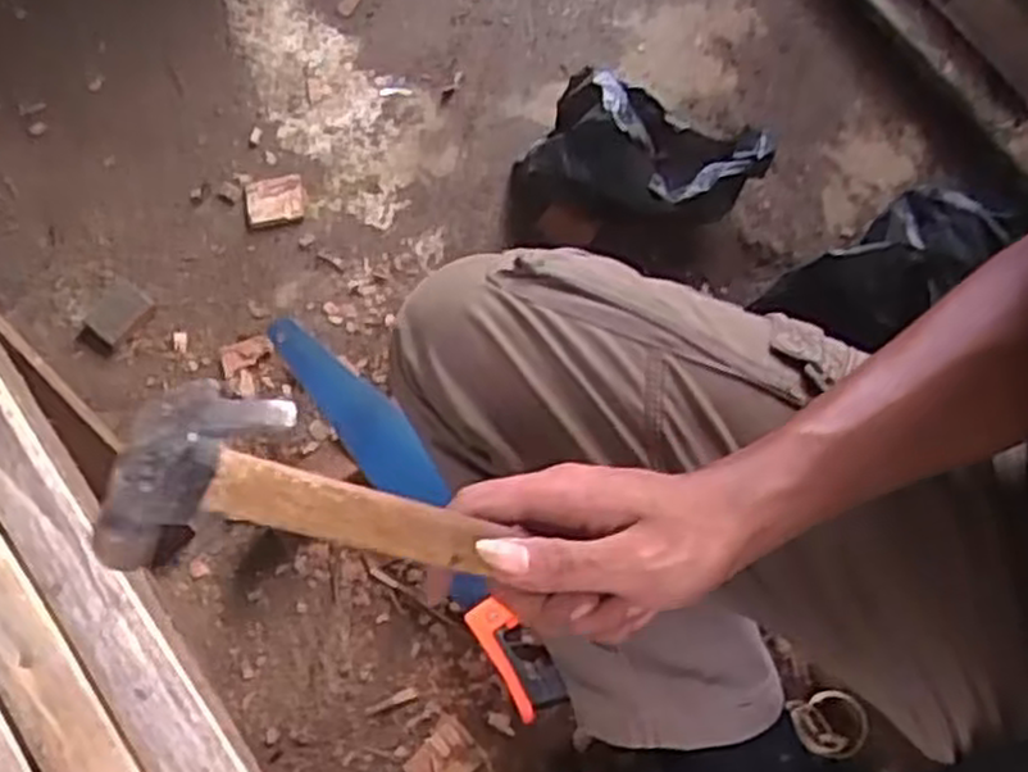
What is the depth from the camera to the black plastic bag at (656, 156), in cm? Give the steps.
Edges: (562, 91), (766, 171)
True size parallel to the image plane ≈ 22.3 cm
Apparent size = √((766 - 562)² + (171 - 91)²) = 219 px
Focal length ≈ 960 px
Depth = focal length × true size / apparent size = 960 × 22.3 / 219 = 97.8 cm
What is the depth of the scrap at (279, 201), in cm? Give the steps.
Edges: (244, 207), (306, 196)
True size parallel to the image plane ≈ 6.7 cm
Apparent size = √((306 - 244)² + (207 - 196)²) = 63 px
Depth = focal length × true size / apparent size = 960 × 6.7 / 63 = 102.1 cm
